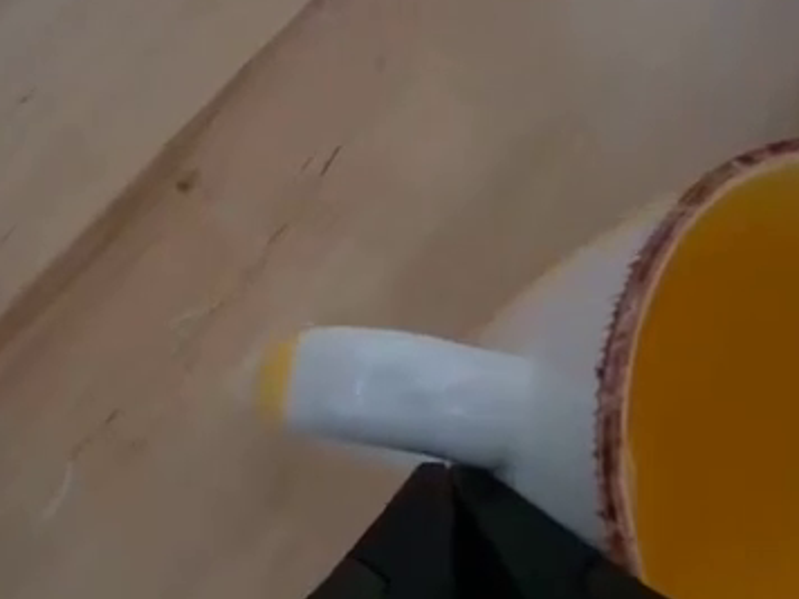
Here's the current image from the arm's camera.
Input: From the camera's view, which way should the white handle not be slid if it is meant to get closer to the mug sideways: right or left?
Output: left
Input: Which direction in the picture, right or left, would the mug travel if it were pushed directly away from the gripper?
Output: right
